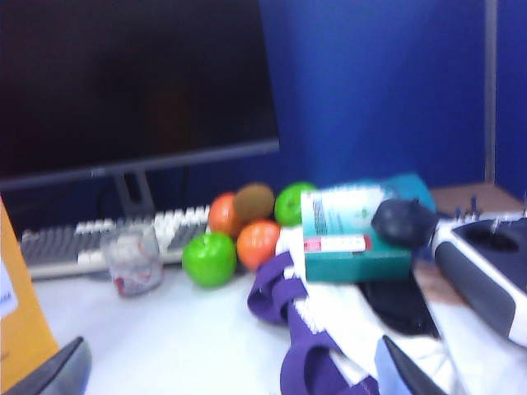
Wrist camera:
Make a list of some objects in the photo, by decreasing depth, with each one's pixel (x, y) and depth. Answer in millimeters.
white keyboard: [49, 253], 683 mm
orange fruit: [222, 217], 591 mm
computer monitor: [89, 88], 584 mm
green apple: [287, 211], 554 mm
brown kiwi: [253, 202], 550 mm
clear plastic cup: [131, 254], 545 mm
orange fruit: [256, 243], 531 mm
green apple: [209, 259], 526 mm
teal box: [341, 244], 397 mm
black plastic object: [402, 222], 382 mm
white cloth: [342, 310], 374 mm
black plastic object: [401, 304], 359 mm
orange box: [26, 340], 350 mm
white and black device: [485, 260], 327 mm
purple ribbon: [308, 368], 319 mm

